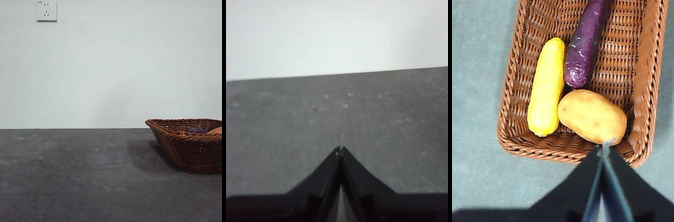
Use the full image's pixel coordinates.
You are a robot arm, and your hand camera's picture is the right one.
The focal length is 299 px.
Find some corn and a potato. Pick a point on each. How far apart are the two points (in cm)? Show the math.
Corn: at (546, 88), depth ≈ 37.9 cm
Potato: at (592, 117), depth ≈ 34.6 cm
Difference in the image plane ≈ 6.9 cm
Depth difference = 37.9 - 34.6 = 3.3 cm
Straight-line distance = √(difference in the image plane² + depth difference²) = √(6.9² + 3.3²) = 7.6 cm
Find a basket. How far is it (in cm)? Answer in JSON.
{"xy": [653, 88], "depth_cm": 35.0}
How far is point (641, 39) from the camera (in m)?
0.408
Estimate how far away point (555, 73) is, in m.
0.385
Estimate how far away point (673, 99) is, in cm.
40.5
